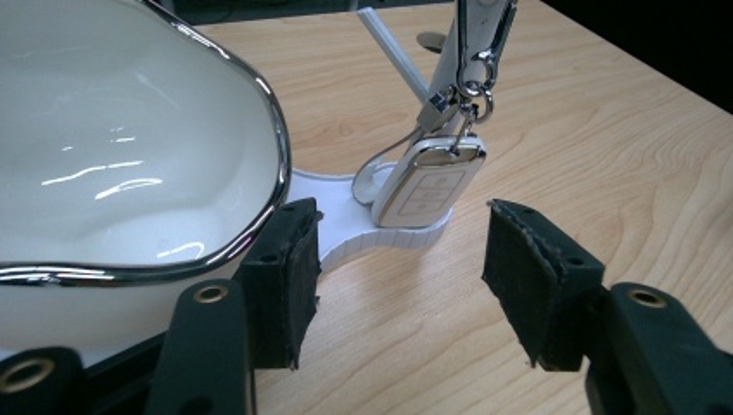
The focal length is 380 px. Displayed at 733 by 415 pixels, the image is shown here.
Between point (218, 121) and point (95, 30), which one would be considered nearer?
point (95, 30)

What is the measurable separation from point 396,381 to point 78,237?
159mm

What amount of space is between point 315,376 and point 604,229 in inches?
8.74

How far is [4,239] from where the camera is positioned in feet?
0.474

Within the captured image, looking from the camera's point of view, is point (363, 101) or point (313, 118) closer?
point (313, 118)

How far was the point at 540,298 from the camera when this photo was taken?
75 mm

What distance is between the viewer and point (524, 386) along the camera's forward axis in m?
0.185

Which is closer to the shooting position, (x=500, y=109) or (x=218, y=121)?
(x=218, y=121)

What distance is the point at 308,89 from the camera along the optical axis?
0.312m

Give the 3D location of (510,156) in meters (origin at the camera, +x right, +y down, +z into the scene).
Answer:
(0.116, -0.041, 0.301)

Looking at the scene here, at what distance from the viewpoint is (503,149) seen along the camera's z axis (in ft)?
1.000

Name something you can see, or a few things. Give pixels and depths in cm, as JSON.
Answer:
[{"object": "metal clip", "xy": [471, 73], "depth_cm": 14.6}, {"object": "white stand", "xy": [346, 234], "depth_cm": 20.9}, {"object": "silver car key fob", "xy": [431, 184], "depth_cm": 18.1}]

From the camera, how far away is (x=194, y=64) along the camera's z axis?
0.164 metres

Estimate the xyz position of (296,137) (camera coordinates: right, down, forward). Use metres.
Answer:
(-0.051, -0.051, 0.272)

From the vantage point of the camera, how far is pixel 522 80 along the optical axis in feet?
1.264

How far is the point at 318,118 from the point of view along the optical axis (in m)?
0.289

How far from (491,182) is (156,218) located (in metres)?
0.218

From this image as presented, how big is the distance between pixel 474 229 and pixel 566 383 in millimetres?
99
